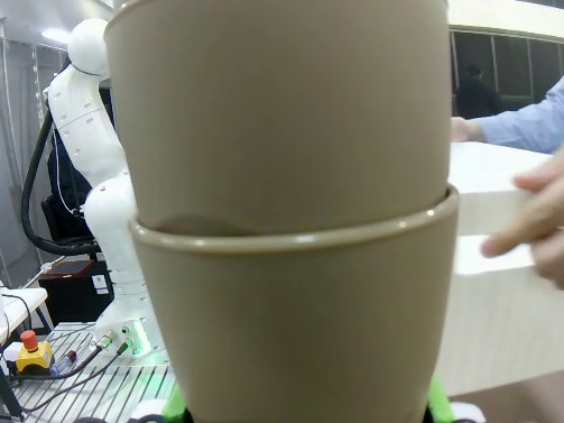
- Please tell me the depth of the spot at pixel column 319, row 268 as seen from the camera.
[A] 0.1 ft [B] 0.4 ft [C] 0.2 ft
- C
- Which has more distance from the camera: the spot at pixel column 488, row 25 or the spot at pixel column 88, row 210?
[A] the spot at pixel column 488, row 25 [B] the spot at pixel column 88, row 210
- A
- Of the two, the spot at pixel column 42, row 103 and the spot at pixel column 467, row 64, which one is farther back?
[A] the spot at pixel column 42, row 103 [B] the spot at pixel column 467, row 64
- B
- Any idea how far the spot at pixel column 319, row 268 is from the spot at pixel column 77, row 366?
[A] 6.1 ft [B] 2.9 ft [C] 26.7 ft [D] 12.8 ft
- B
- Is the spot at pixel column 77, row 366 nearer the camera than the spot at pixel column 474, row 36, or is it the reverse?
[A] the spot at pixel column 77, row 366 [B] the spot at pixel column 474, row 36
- A
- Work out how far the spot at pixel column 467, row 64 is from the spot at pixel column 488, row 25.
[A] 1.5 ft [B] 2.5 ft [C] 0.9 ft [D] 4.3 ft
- B
